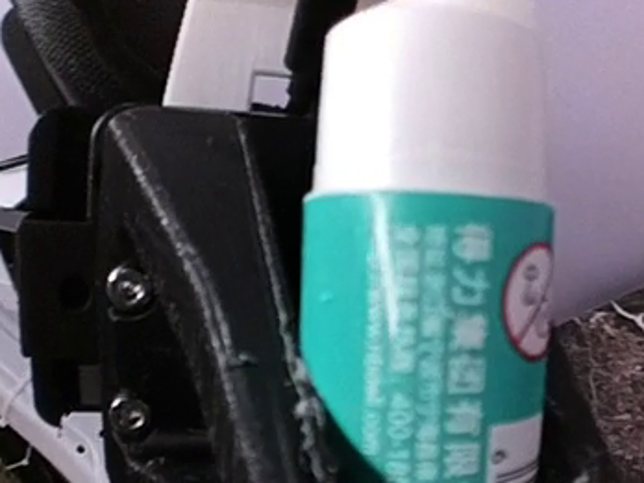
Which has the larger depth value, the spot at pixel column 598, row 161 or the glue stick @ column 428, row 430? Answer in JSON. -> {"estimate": "spot at pixel column 598, row 161"}
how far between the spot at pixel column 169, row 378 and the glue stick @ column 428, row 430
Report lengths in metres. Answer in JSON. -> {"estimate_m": 0.059}
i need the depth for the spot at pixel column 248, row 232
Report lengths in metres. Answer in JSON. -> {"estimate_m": 0.071}
